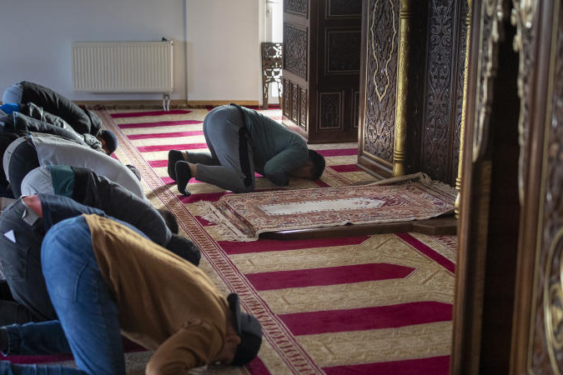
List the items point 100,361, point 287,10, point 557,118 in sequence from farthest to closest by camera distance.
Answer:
point 287,10, point 100,361, point 557,118

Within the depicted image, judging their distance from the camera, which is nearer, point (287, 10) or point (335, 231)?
point (335, 231)

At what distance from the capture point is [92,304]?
2489mm

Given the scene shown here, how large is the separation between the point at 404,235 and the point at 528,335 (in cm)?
274

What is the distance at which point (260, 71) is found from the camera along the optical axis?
906 cm

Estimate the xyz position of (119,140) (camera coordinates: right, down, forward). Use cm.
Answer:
(-146, -43, 738)

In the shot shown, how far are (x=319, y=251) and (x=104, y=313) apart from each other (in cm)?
203

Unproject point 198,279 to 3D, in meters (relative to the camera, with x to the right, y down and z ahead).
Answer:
(-0.28, 0.31, 2.76)

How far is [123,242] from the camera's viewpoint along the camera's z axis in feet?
8.48

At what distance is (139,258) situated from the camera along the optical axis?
8.57 ft

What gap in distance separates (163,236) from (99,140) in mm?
2760

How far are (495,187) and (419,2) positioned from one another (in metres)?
3.35

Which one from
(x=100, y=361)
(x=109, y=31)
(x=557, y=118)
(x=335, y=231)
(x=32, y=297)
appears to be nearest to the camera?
(x=557, y=118)

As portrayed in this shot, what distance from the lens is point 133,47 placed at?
8.81 metres

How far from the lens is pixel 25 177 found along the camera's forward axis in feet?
11.7

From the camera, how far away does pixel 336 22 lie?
6797 millimetres

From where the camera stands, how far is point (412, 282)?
3.95m

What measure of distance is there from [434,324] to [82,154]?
1.92 m

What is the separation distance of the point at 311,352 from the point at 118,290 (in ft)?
3.07

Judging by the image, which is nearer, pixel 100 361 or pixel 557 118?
pixel 557 118

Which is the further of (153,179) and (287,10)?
(287,10)

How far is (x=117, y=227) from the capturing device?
8.71 ft

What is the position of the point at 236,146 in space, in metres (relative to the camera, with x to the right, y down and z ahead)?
(-0.30, -0.28, 5.49)
